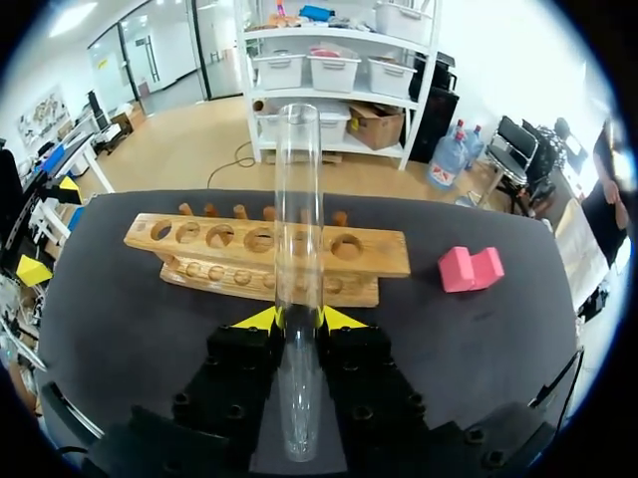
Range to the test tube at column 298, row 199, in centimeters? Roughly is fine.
10 cm.
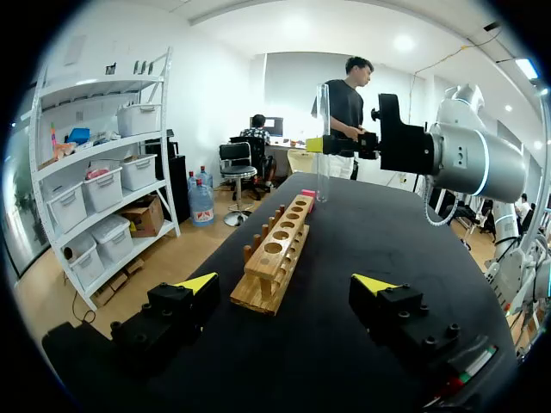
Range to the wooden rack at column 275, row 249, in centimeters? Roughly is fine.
23 cm.
